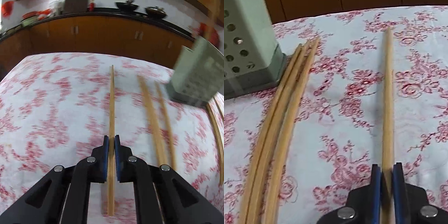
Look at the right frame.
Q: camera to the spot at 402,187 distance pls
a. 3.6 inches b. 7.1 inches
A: a
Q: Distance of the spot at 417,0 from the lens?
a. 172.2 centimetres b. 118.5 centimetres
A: b
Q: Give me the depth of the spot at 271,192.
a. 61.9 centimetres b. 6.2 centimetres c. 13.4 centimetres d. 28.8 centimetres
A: c
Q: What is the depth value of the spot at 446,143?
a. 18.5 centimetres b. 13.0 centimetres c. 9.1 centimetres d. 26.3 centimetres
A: b
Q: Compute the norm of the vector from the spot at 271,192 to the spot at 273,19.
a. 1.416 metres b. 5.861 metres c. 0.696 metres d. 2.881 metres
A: a
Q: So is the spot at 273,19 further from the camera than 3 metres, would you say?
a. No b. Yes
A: a
